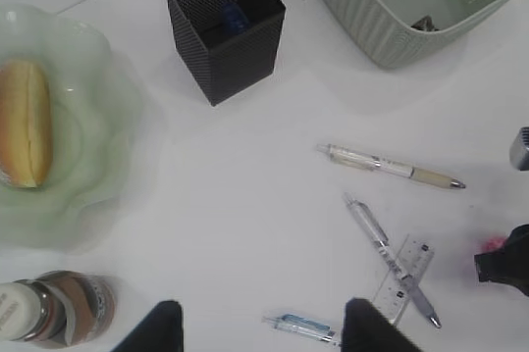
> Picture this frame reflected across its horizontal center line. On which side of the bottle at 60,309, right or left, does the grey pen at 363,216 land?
right
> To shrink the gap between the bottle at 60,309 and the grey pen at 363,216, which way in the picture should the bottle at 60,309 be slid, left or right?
right
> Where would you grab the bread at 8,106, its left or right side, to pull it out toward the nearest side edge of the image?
left
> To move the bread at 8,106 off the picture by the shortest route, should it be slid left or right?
left
